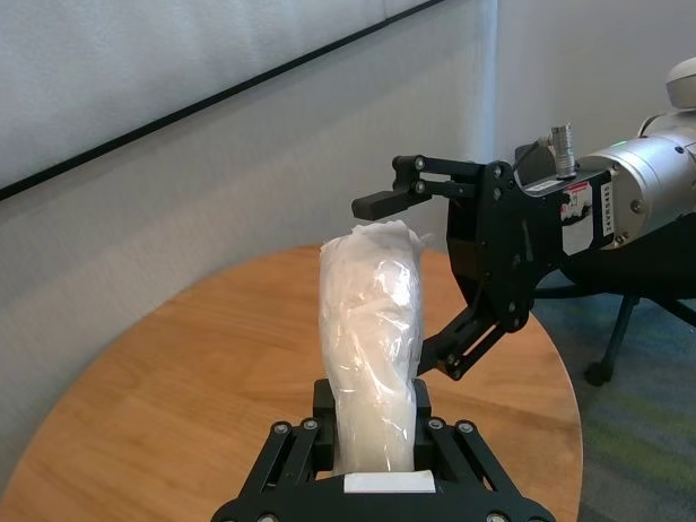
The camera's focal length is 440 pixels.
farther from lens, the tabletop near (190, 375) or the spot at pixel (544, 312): The spot at pixel (544, 312).
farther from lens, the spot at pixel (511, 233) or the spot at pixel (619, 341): The spot at pixel (619, 341).
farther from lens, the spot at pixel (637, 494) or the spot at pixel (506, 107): The spot at pixel (506, 107).
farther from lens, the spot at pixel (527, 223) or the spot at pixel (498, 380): The spot at pixel (498, 380).
